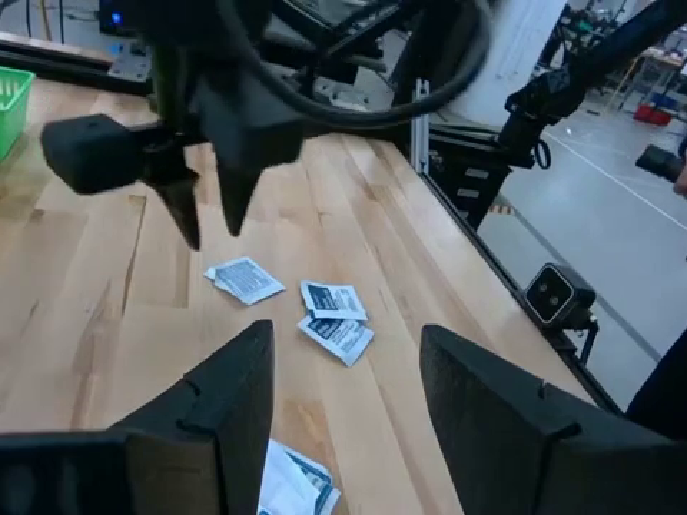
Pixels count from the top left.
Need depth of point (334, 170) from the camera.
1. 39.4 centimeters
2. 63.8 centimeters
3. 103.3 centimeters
2.
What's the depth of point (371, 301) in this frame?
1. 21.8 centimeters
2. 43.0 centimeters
2.
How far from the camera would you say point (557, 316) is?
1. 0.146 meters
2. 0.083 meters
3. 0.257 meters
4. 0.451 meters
4.
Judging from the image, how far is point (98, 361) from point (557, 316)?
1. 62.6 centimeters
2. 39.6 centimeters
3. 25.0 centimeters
2.
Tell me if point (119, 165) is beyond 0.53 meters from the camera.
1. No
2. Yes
1.
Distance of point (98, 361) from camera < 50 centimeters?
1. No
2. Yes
2.
